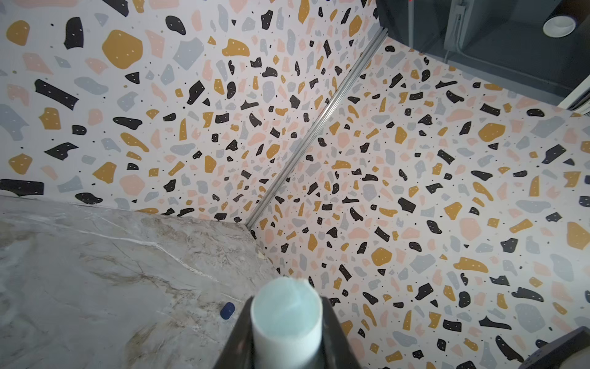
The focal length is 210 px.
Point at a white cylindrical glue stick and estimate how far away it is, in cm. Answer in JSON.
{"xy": [285, 310], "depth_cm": 7.0}
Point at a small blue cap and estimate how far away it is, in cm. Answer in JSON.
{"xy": [228, 309], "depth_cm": 48.0}
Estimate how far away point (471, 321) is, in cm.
57.7
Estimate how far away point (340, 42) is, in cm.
72.6
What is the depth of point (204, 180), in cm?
68.2
